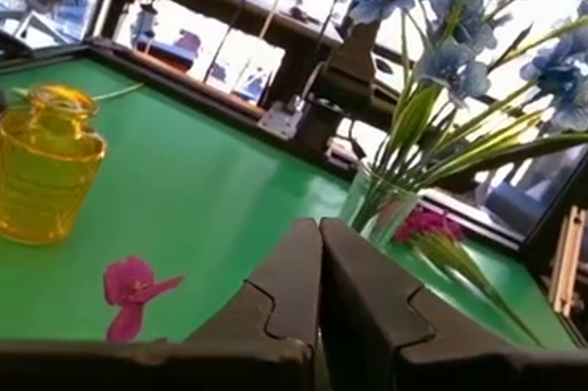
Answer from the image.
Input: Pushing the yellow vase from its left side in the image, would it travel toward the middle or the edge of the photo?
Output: the middle
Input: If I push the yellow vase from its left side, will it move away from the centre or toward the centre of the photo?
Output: toward the centre
